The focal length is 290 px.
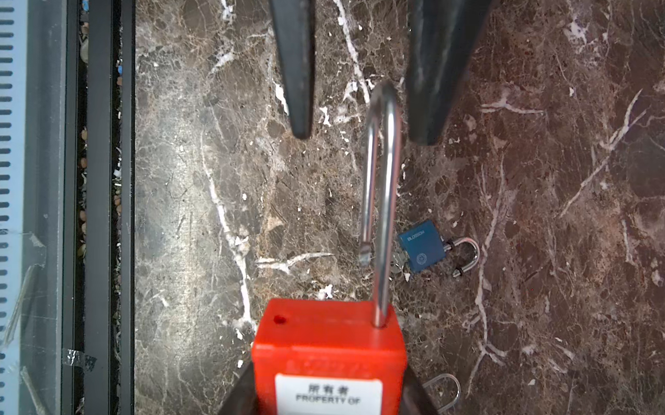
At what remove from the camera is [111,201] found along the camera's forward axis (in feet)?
0.85

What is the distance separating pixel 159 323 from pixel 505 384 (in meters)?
0.34

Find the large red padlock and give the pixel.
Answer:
(328, 346)

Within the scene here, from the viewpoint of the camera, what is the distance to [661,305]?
1.057 feet

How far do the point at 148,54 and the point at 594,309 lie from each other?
0.51 metres

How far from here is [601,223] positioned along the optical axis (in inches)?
12.57

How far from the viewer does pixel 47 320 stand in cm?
24.3

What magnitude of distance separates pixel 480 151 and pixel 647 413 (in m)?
0.31

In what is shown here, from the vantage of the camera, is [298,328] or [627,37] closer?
[298,328]

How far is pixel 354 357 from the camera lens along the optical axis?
0.07 metres

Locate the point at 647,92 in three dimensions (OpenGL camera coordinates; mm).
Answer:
(350, 121, -335)

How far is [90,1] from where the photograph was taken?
0.27 meters

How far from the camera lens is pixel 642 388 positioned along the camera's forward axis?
31.4 cm

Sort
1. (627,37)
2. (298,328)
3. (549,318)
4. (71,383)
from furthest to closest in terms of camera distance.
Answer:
(627,37) → (549,318) → (71,383) → (298,328)

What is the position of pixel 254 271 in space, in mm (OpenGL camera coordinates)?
(-74, -57, -271)

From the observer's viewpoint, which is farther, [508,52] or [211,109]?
[508,52]

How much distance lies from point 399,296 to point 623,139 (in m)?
0.30

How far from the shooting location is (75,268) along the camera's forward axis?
0.25 meters

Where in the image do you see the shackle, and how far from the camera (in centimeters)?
(384, 210), 7.8 centimeters
